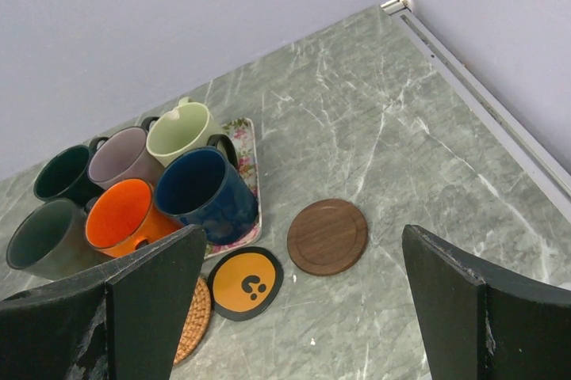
Question: Judging by the image, how wide do you think the dark brown coaster located at (327, 237) is? No need to be exact.
Answer: It measures about 3 inches.

Question: From where this photo was taken, how far away is the tan woven coaster located at (197, 322)? No need to be exact.
Answer: About 14 inches.

